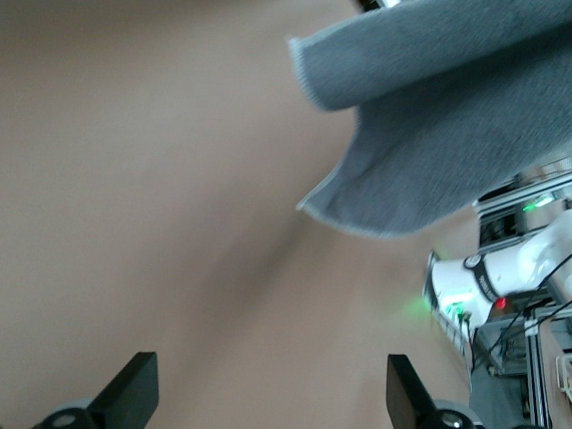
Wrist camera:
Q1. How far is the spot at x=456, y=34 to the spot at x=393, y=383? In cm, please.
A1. approximately 13.7 cm

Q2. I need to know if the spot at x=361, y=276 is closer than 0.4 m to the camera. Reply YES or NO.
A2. NO

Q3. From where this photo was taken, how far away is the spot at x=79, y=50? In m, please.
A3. approximately 0.512 m

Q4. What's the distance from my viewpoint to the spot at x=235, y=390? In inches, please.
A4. approximately 19.8 in

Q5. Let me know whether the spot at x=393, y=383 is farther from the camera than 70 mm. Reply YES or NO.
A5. YES

